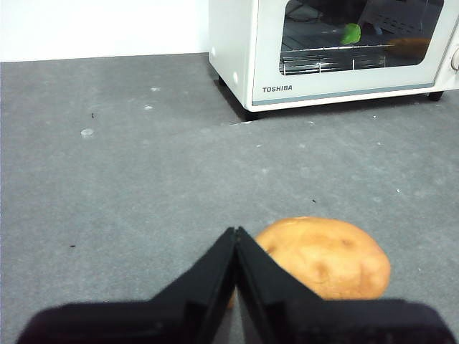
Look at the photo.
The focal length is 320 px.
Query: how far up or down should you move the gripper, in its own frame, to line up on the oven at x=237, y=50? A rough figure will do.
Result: up 3 inches
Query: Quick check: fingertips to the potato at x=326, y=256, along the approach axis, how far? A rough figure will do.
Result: 2 inches
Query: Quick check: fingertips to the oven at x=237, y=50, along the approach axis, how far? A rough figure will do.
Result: 14 inches
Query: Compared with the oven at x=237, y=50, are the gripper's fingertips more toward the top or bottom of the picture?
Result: bottom
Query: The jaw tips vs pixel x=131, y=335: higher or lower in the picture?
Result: higher
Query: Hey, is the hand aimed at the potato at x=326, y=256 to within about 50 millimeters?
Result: no
